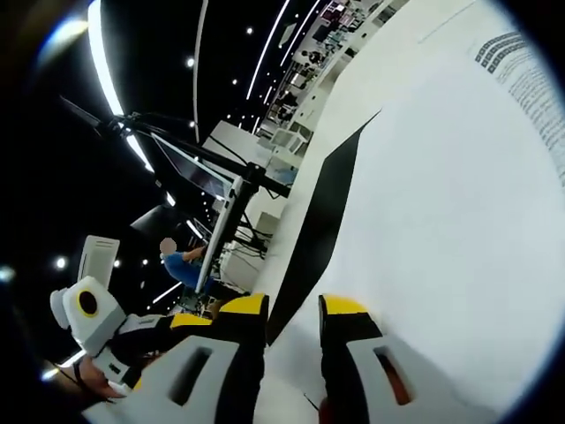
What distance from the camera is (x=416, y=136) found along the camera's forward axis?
0.116m

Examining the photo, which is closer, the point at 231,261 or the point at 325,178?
the point at 325,178

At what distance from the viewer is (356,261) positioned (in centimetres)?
13.5

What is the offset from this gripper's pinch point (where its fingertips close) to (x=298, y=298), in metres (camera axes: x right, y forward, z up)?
(0.006, 0.067, -0.028)

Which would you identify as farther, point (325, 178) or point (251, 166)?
point (251, 166)

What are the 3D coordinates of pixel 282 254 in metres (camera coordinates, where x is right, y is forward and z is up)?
(-0.013, 0.323, -0.067)

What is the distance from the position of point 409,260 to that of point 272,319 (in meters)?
0.203

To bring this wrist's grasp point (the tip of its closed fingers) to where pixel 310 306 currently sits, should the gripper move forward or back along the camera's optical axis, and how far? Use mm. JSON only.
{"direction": "forward", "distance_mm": 36}

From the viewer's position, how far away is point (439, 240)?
0.237 feet

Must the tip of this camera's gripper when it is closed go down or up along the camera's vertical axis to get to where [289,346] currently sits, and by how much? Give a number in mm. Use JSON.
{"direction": "down", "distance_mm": 67}

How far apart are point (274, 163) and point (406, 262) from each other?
13.568ft

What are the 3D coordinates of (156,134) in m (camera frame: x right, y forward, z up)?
(-0.309, 0.324, 0.190)

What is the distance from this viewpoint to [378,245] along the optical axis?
0.119m

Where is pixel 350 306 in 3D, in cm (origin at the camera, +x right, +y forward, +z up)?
(3.3, 8.9, -4.9)

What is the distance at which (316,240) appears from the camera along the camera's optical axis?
0.728ft

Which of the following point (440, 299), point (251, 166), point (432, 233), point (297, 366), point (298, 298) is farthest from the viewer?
point (251, 166)

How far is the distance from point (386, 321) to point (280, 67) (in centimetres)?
597.8

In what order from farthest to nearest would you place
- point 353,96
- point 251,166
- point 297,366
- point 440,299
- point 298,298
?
1. point 251,166
2. point 353,96
3. point 298,298
4. point 297,366
5. point 440,299

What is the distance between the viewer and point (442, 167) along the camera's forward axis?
8.3 cm

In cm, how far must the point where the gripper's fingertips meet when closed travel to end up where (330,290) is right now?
3.8

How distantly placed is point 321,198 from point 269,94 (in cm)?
574.8

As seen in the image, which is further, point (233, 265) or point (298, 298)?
point (233, 265)

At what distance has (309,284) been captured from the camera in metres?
0.186

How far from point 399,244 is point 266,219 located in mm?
1780

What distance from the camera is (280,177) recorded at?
12.864ft

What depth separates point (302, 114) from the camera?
2.417m

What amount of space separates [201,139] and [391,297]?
17.033 ft
